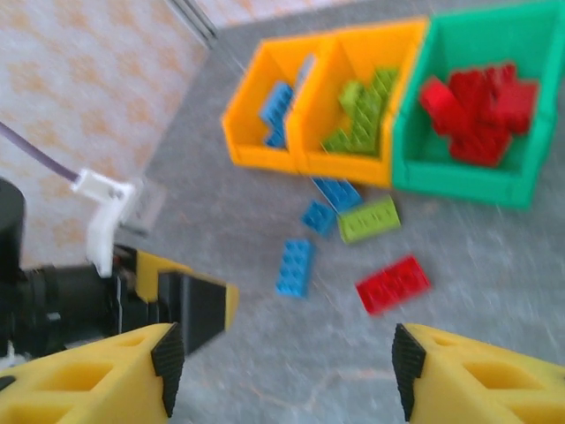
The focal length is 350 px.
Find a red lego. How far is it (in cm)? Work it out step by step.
Location: (391, 286)
Edges: (361, 301), (422, 270)
Size in the image = sqrt((422 - 361)**2 + (301 - 270)**2) = 68 px
Actual size ~ 6.4 cm
Distance from the camera = focal length * actual size / size in the image = 350 * 6.4 / 68 = 32.9 cm
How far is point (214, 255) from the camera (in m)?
0.487
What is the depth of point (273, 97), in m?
0.510
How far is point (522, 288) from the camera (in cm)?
29.1
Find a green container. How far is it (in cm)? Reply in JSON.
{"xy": [524, 33], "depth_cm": 32.6}
